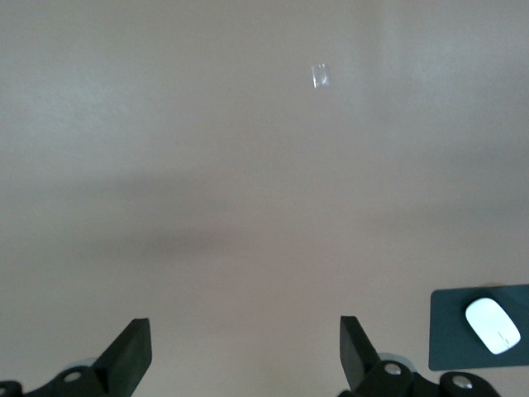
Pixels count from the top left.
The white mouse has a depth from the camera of 52 cm.
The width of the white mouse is 6 cm.
